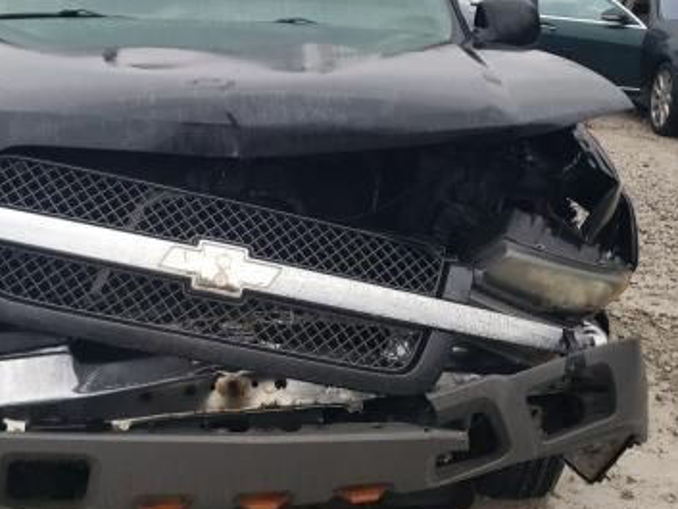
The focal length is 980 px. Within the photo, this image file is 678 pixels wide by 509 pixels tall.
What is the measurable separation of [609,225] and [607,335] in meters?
0.26

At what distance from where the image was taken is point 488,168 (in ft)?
7.80

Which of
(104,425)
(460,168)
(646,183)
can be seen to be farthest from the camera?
(646,183)

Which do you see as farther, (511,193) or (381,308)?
(511,193)

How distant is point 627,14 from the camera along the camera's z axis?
10374 mm

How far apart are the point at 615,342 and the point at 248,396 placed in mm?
831

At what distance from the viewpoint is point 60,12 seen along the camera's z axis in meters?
3.03

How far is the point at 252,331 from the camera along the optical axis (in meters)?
1.99

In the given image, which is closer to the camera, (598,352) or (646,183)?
(598,352)

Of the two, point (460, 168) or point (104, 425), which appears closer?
point (104, 425)

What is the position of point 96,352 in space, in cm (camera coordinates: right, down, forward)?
(-50, 20, 200)

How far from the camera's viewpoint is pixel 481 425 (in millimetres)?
2201

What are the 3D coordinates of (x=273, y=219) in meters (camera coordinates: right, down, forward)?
(-0.14, -0.07, 2.06)

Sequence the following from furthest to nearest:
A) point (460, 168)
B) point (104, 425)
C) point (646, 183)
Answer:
point (646, 183) > point (460, 168) > point (104, 425)

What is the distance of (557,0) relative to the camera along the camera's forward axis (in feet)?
37.1

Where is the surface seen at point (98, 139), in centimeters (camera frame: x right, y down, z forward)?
(-47, -23, 190)

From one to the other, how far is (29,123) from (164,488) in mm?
771

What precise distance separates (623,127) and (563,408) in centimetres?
875

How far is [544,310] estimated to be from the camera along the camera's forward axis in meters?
2.24

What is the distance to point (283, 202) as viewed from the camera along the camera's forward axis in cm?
218

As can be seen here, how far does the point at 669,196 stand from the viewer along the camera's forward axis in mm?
7399

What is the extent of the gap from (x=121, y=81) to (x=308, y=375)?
0.73m

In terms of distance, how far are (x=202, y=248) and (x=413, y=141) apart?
50 cm
